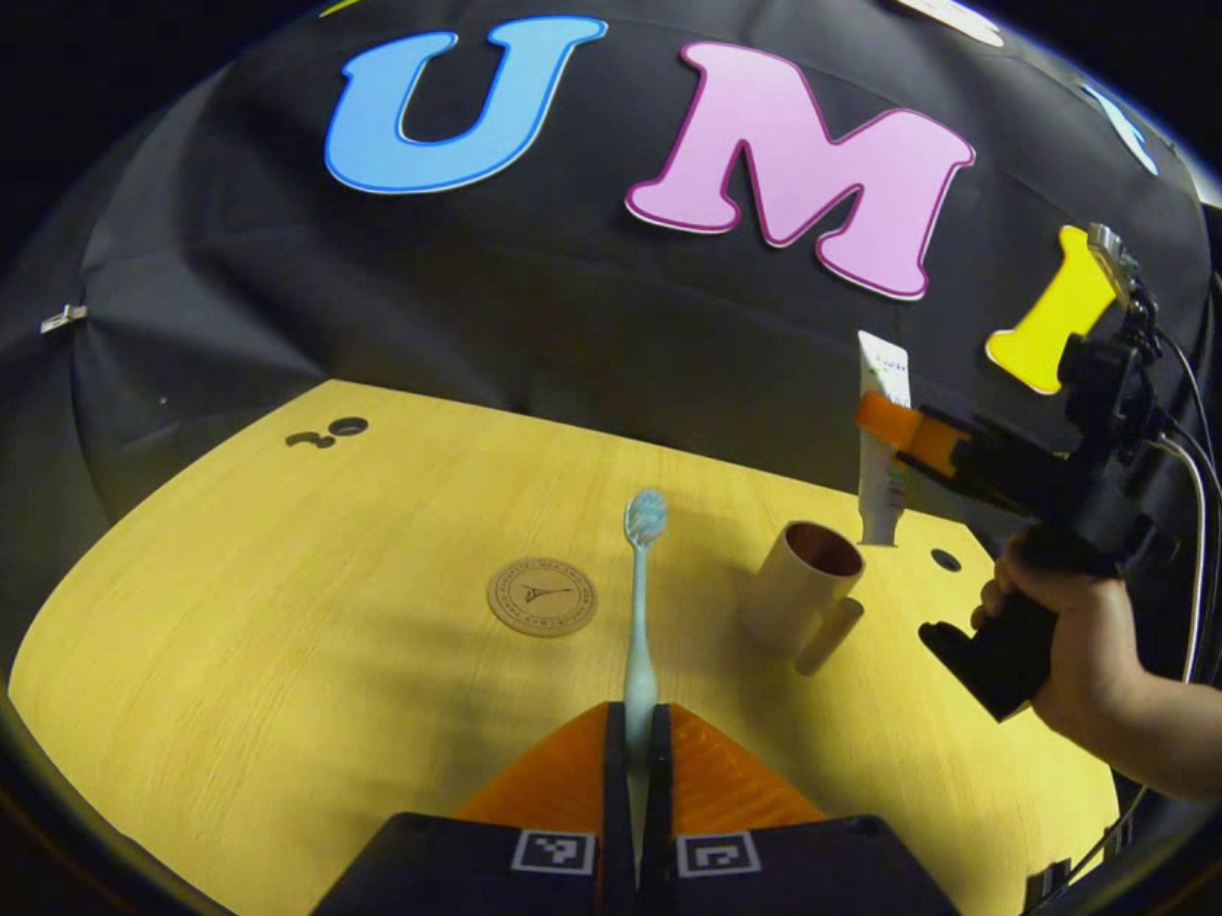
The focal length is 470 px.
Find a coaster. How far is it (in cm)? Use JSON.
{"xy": [542, 596], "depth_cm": 36.4}
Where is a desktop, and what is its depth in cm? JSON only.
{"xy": [296, 613], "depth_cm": 27.2}
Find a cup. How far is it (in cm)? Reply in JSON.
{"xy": [798, 591], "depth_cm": 33.5}
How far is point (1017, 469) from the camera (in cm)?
13.8
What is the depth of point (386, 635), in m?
0.288
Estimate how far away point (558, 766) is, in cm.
9.6
